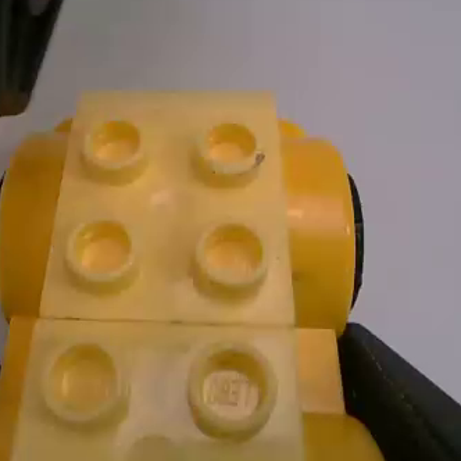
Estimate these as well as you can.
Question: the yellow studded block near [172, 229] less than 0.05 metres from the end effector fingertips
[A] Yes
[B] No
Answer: A

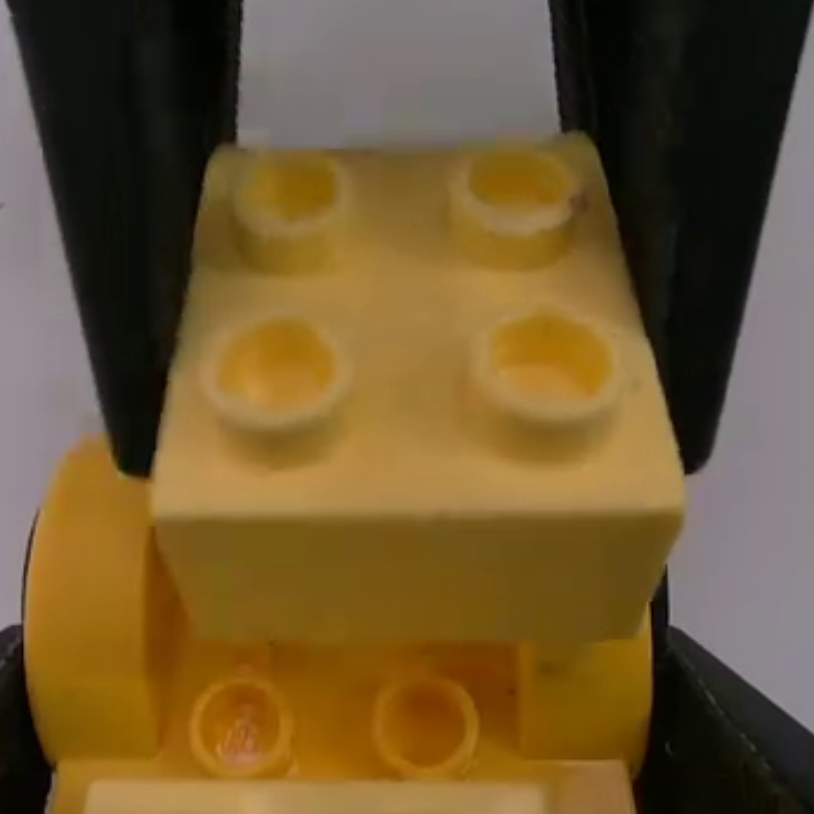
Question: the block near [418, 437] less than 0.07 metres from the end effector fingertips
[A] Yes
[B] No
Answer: A

